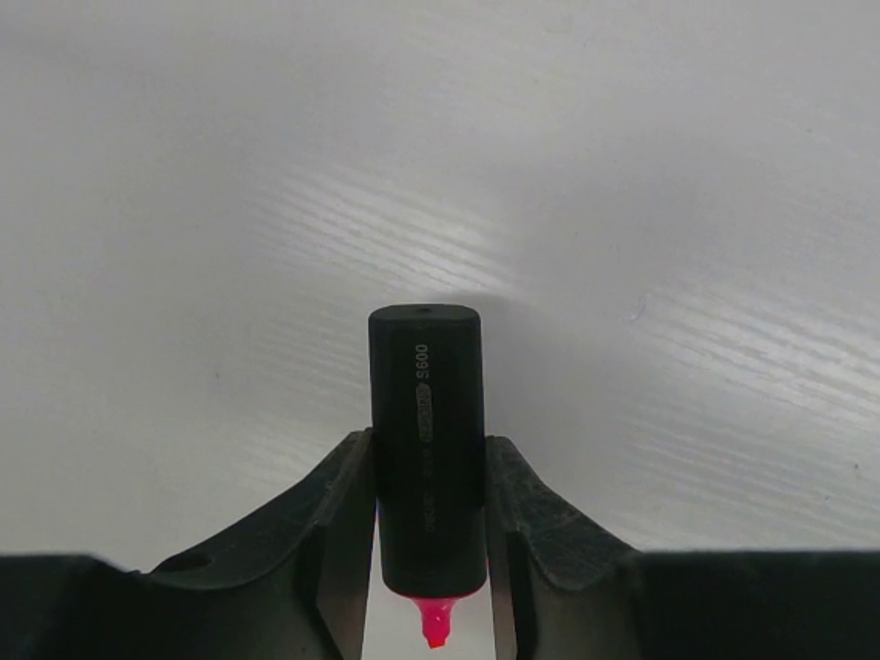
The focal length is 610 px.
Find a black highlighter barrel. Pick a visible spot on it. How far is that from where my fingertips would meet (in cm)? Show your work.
Where the fingertips would meet: pixel (432, 444), depth ≈ 14.9 cm
Black highlighter barrel: pixel (426, 347), depth ≈ 13.0 cm
Forward = object depth - fingertip depth = 13.0 - 14.9 = -1.9 cm
Right of the fingertips ≈ -0.1 cm
Down from the fingertips ≈ -2.3 cm
Distance = √(forward² + right² + down²) = √((-1.9)² + (-0.1)² + (-2.3)²) = 3.0 cm
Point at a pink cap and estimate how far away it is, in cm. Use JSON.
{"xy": [436, 609], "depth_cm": 14.9}
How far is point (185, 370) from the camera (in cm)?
18.1
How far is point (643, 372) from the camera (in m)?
0.16
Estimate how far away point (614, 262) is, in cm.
15.8
